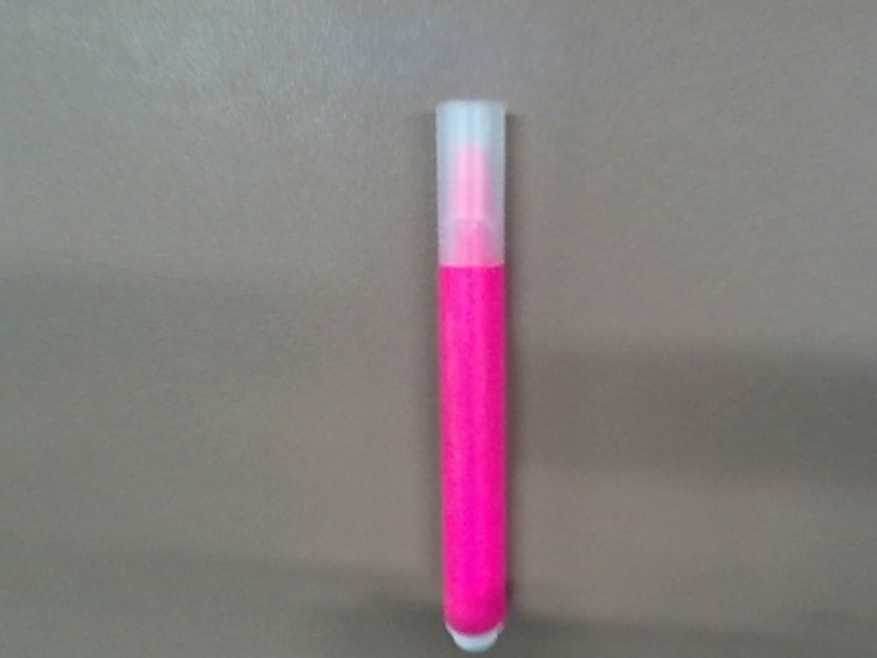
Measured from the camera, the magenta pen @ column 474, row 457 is 177 mm away.
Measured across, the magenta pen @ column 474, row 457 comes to 15 mm.
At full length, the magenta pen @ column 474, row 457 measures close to 128 mm.
